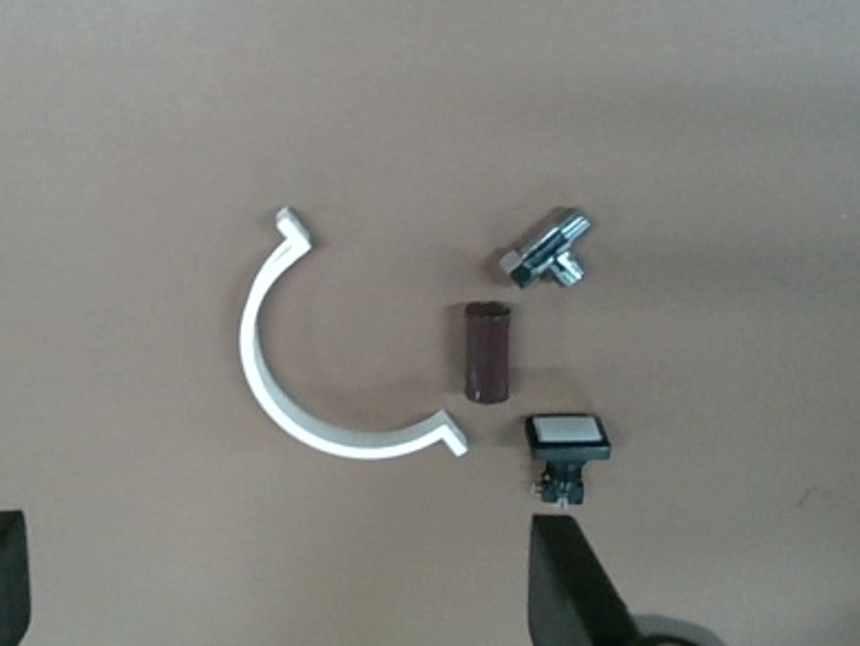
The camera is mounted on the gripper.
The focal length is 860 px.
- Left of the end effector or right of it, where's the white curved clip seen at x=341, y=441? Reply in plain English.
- Right for the white curved clip seen at x=341, y=441.
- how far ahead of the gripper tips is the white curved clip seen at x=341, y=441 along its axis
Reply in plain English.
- Around 40.4 centimeters forward.
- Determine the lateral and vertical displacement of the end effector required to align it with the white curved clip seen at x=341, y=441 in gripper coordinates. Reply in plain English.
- Go 1.6 centimeters right and 10.9 centimeters down.
